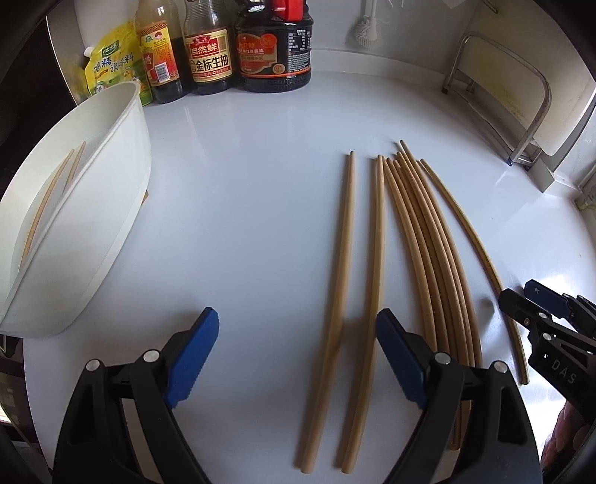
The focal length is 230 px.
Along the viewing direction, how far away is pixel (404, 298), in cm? 13cm.
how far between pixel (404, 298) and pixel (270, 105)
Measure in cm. 25cm.
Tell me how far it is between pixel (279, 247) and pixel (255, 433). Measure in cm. 12cm.
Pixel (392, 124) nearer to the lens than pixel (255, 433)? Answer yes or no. No.
